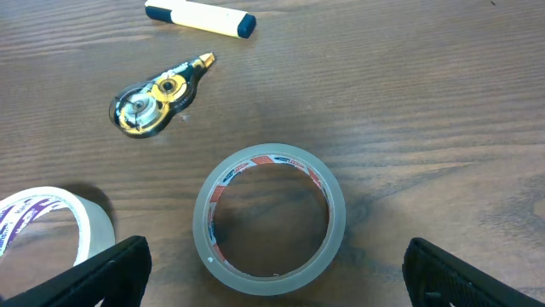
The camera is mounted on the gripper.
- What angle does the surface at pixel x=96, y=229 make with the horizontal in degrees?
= 86
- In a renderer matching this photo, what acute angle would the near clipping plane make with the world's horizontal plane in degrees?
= 28
